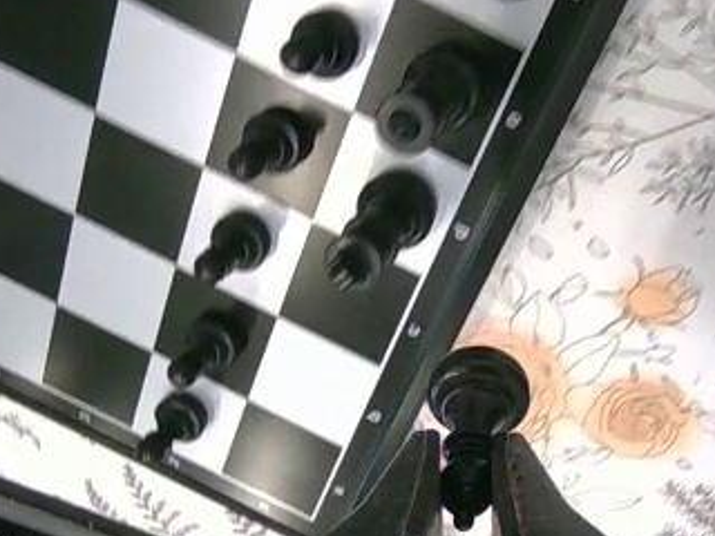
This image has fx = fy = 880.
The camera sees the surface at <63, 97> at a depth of 24.2 centimetres.
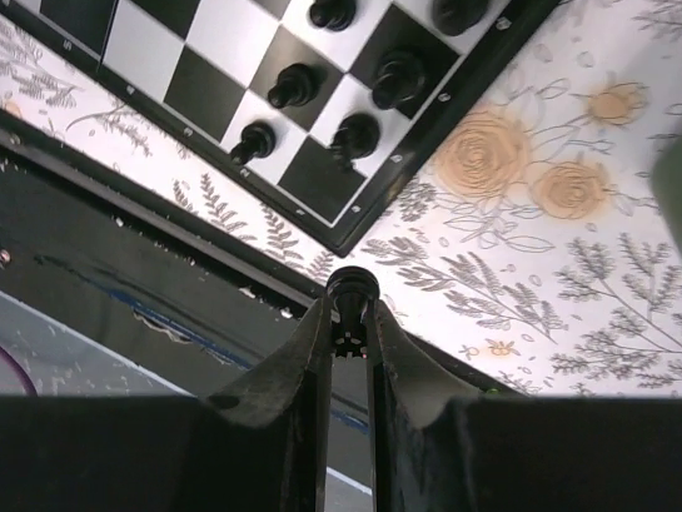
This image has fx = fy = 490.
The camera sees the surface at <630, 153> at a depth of 19.0 centimetres.
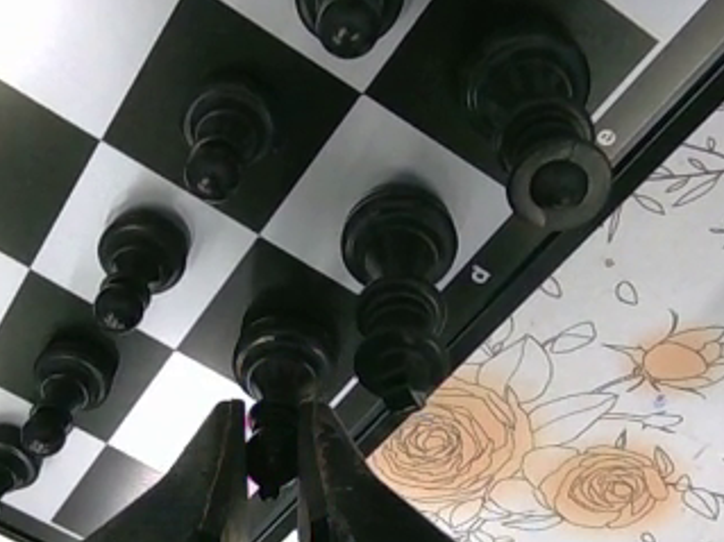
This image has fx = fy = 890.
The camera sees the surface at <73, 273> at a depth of 16.2 centimetres.
